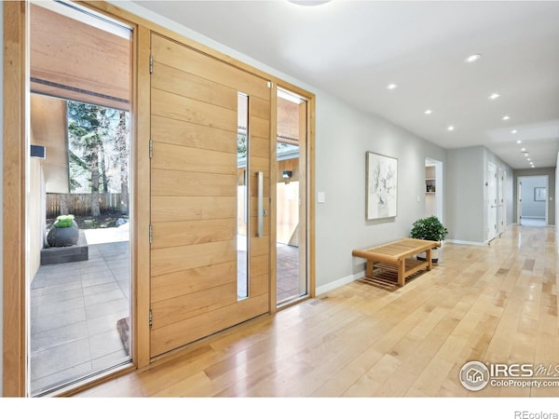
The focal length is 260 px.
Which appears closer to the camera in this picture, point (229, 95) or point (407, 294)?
point (229, 95)

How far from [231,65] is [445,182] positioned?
6.57 metres

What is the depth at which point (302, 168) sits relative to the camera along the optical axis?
3.08 meters

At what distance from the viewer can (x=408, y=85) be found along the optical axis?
9.94ft

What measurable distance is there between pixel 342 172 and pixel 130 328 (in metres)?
2.87

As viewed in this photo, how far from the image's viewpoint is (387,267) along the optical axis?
4104mm

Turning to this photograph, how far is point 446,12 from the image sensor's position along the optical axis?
1.83m

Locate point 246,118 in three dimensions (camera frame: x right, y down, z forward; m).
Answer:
(-0.31, -0.86, 2.43)

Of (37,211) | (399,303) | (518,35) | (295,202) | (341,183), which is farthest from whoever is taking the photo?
(295,202)

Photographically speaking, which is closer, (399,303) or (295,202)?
(399,303)

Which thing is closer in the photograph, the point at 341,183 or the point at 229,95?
the point at 229,95

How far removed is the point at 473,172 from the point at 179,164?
711 centimetres

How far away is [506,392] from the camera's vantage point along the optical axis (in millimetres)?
1551

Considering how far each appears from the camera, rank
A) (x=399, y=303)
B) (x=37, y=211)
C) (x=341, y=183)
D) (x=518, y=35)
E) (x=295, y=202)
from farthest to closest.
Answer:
(x=295, y=202) > (x=341, y=183) > (x=399, y=303) > (x=518, y=35) > (x=37, y=211)

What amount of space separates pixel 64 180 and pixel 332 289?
291 cm

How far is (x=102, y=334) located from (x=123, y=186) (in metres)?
1.27

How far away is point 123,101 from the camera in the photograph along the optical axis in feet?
6.21

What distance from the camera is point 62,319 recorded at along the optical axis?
215 centimetres

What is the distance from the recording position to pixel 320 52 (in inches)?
92.1

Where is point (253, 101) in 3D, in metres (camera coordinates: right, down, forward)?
(-0.25, -1.04, 2.45)

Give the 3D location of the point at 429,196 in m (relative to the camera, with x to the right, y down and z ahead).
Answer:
(4.08, -0.34, 7.08)

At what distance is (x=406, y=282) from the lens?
3.59m

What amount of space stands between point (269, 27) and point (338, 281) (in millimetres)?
2886
